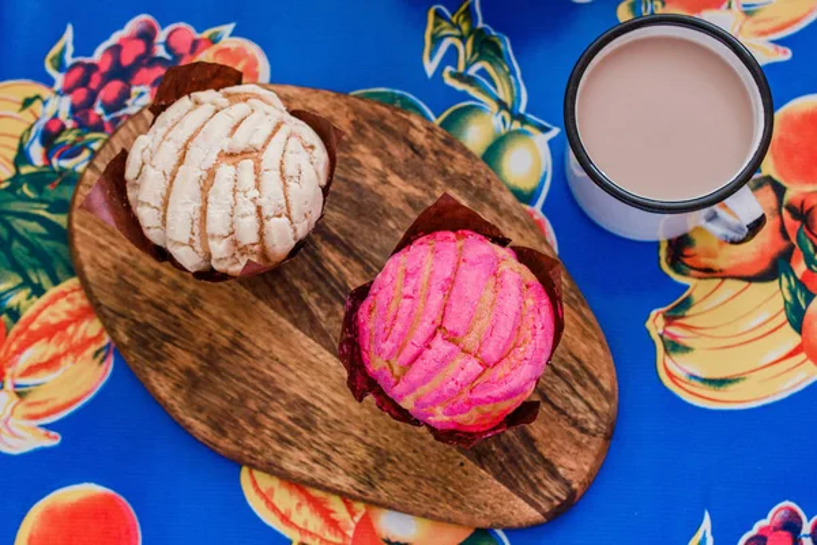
The span of the pink concha at <456, 330> from edge to edge is 8 centimeters.
The white enamel mug is approximately 8 centimeters in width.
The physical width of the white sugar-topped concha at <226, 180> comes out to 8 centimeters.
